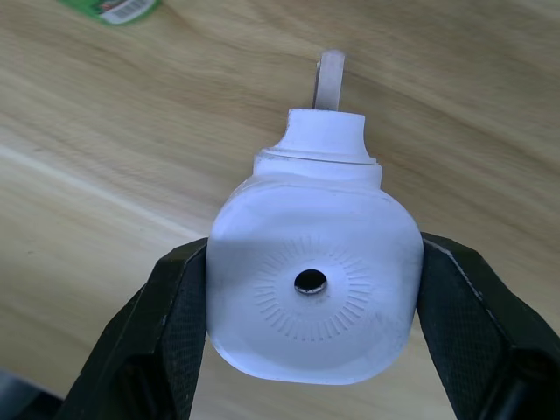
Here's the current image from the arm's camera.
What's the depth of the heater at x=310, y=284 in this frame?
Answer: 3.6 inches from the camera.
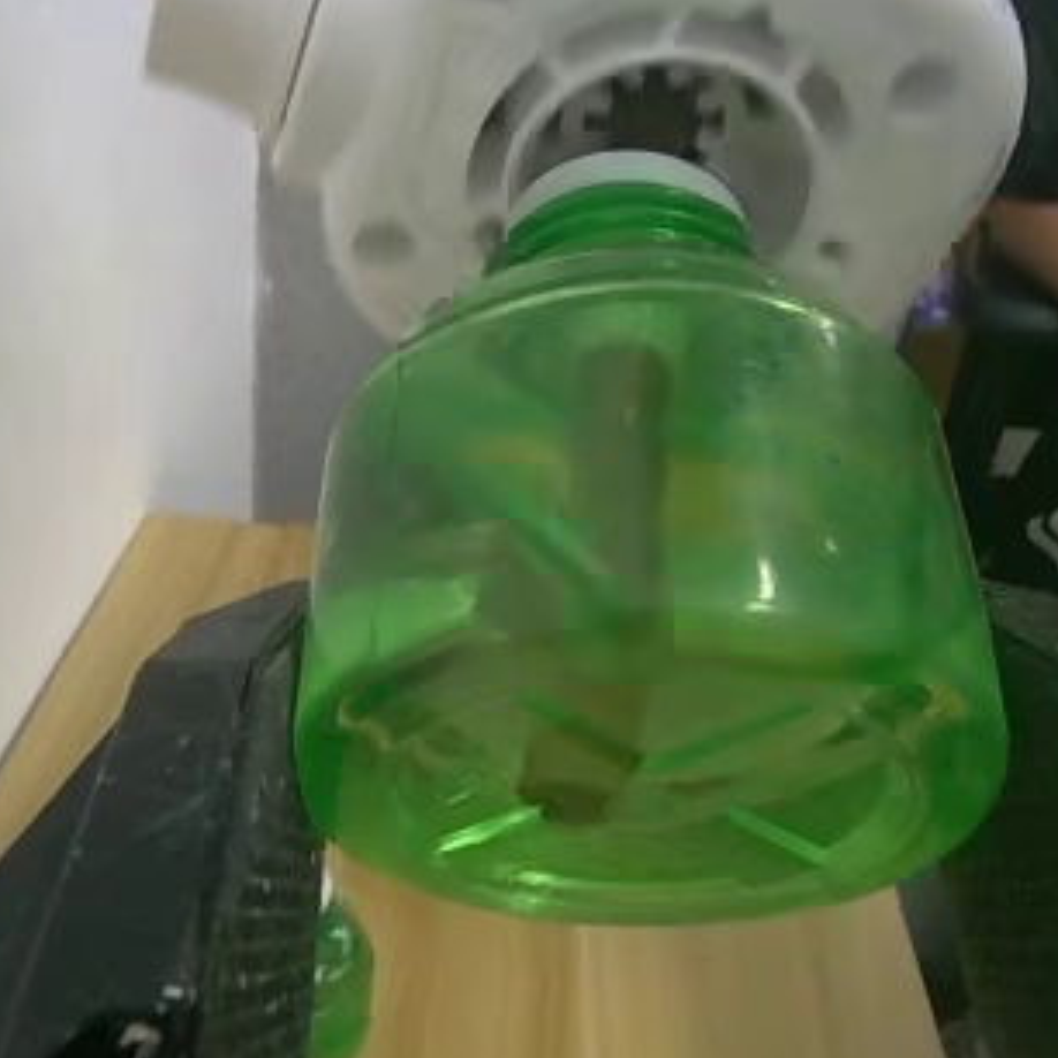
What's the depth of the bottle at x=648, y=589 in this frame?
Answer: 2.8 inches from the camera.
